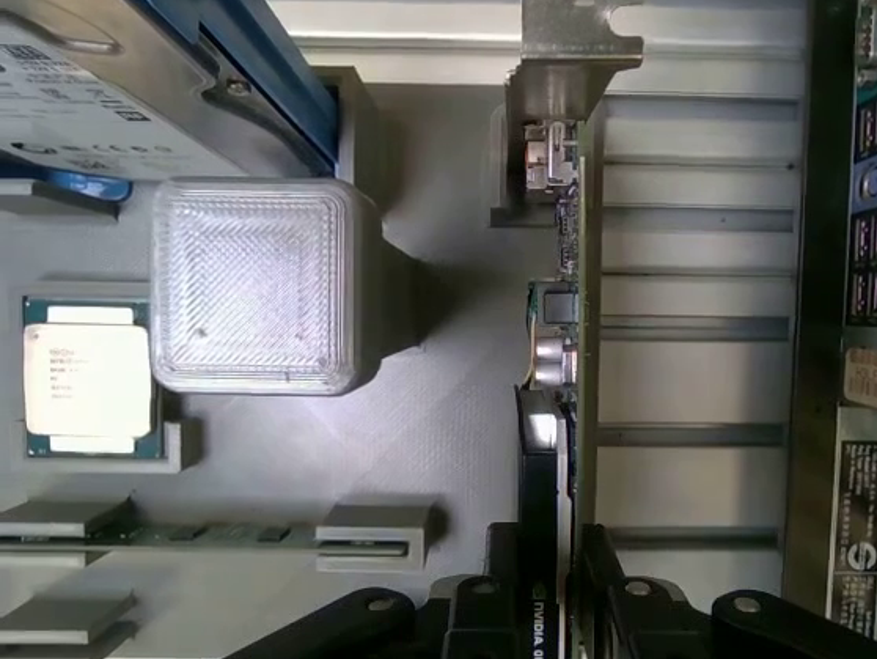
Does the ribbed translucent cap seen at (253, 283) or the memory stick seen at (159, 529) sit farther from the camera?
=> The memory stick
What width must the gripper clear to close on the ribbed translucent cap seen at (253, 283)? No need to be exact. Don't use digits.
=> Three centimetres
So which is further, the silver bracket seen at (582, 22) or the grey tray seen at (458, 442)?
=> The grey tray
